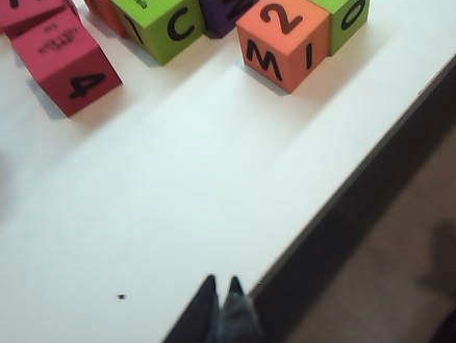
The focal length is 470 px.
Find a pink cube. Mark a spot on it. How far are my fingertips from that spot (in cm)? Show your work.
Where the fingertips would meet: at (220, 295), depth ≈ 9.5 cm
Pink cube: at (65, 59), depth ≈ 34.5 cm
Ahead = object depth - fingertip depth = 34.5 - 9.5 = 25.0 cm
Right of the fingertips ≈ -13.8 cm
Down from the fingertips ≈ -7.1 cm
Distance = √(ahead² + right² + down²) = √(25.0² + (-13.8)² + (-7.1)²) = 29.4 cm
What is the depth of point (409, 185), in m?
1.084
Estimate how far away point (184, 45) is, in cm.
40.2
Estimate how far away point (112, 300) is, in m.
0.304
